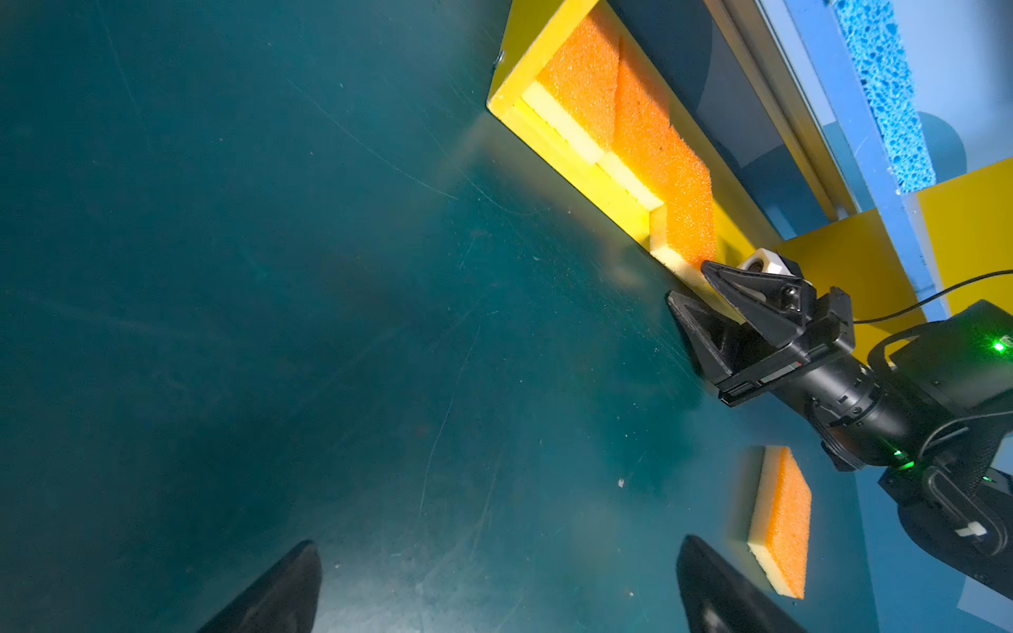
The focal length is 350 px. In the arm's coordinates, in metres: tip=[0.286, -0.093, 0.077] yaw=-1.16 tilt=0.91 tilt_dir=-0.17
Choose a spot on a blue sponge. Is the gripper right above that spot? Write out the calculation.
Blue sponge: pixel (867, 18)
Where the gripper would land: (399, 511)
Error right in the image ≈ 0.135 m
Error up in the image ≈ 0.191 m
Image right, in the arm's axes = (cos(yaw), sin(yaw)) = (cos(-1.16), sin(-1.16)) = (0.399, -0.917)
Image up, in the arm's axes = (-sin(yaw), cos(yaw)) = (0.917, 0.399)
Move = error right × image right + error up × image up = 0.135 × (0.399, -0.917) + 0.191 × (0.917, 0.399) = (0.229, -0.048) m
Target = tip + move = (0.286, -0.093) + (0.229, -0.048) = (0.515, -0.141) m
Distance to move = √(0.229² + (-0.048)²) = 0.234 m
Lined up (within 0.02 m)? 0.234 ≥ 0.02, so no
